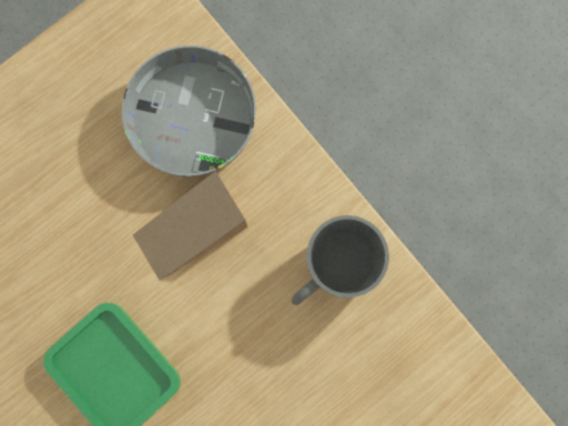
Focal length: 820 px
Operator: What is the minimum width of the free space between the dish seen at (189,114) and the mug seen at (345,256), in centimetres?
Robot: Approx. 10.5 cm.
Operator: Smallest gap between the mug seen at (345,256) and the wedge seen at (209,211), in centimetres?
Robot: Approx. 6.1 cm.
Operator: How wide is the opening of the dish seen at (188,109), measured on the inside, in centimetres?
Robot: Approx. 12.5 cm.
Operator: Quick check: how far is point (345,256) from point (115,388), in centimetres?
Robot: Approx. 25.1 cm.
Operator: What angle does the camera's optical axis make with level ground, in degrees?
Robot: Approx. 82°.
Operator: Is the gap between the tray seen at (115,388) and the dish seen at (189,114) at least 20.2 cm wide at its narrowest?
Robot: No.
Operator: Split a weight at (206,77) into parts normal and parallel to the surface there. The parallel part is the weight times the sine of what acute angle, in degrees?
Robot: Approx. 0°.
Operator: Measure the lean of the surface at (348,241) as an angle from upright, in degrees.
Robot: Approx. 90°.
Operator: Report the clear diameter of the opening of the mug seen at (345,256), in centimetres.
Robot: Approx. 6.7 cm.
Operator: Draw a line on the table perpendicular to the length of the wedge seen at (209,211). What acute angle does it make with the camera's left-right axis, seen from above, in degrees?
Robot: Approx. 58°.
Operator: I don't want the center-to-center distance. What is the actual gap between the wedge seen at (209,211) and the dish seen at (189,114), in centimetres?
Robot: Approx. 0.5 cm.
